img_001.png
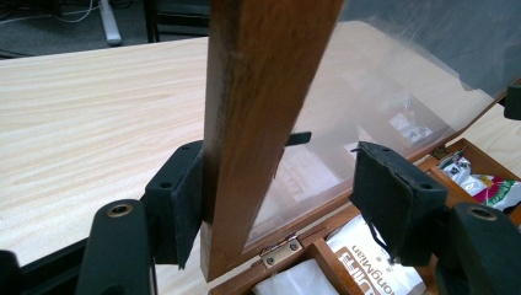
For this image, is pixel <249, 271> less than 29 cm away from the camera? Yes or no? yes
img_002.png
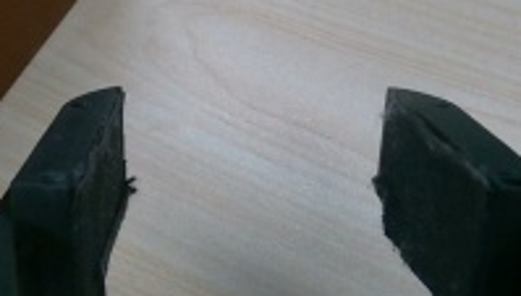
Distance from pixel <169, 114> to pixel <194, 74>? 1.5 cm
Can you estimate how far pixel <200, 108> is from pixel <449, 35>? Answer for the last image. 7.7 cm
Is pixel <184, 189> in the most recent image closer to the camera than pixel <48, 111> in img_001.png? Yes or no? yes
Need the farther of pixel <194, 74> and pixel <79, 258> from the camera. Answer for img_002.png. pixel <194, 74>
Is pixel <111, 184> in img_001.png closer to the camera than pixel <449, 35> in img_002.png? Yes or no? no
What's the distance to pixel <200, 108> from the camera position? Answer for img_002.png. 16.0 cm
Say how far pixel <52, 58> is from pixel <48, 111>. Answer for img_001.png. 9.3 cm
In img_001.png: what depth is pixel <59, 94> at 26.4 cm
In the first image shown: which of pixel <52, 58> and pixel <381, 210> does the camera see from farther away pixel <52, 58>
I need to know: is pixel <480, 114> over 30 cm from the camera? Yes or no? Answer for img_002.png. no
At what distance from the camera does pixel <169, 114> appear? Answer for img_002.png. 15.9 cm
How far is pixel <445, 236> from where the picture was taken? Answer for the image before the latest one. 6.3 cm
